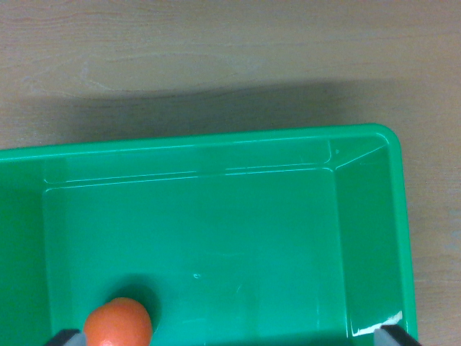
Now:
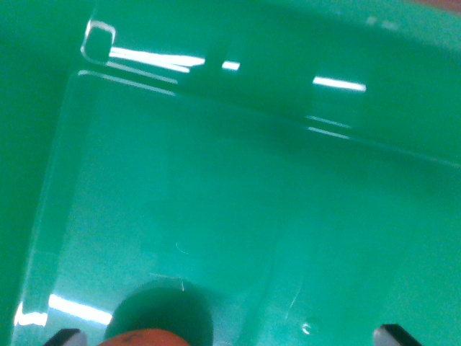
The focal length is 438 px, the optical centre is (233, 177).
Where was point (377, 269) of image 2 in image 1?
[221, 234]
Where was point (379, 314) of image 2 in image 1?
[230, 255]
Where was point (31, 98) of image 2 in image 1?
[29, 209]
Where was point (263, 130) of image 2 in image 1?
[144, 186]
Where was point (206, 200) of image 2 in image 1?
[127, 229]
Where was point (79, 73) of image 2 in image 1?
[47, 190]
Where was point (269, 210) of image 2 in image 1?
[159, 223]
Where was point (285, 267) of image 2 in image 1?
[176, 248]
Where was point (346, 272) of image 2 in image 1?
[206, 240]
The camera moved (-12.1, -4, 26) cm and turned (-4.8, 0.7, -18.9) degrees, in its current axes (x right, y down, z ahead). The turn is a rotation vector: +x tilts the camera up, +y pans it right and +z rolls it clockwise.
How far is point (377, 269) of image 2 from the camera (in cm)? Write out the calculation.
In image 1: (221, 234)
Lens distortion: small
With the camera's turn undone = (221, 234) rotated by (4.8, -0.7, 18.9) degrees = (204, 190)
Disparity in x = 204 − 377 = -173 px
Pixels from centre = 204 − 233 = -29 px
Depth = (focal length × move right − pixels from centre × move ahead) ÷ disparity = (438 × (-12.1) − (-29) × 26) ÷ (-173) = (-5299.8 − (-754)) ÷ (-173) = -4545.8 ÷ (-173) = 26.3 cm
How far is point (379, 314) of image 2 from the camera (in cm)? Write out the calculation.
In image 1: (230, 255)
Lens distortion: small
With the camera's turn undone = (230, 255) rotated by (4.8, -0.7, 18.9) degrees = (206, 212)
Disparity in x = 206 − 379 = -173 px
Pixels from centre = 206 − 233 = -27 px
Depth = (focal length × move right − pixels from centre × move ahead) ÷ disparity = (438 × (-12.1) − (-27) × 26) ÷ (-173) = (-5299.8 − (-702)) ÷ (-173) = -4597.8 ÷ (-173) = 26.6 cm
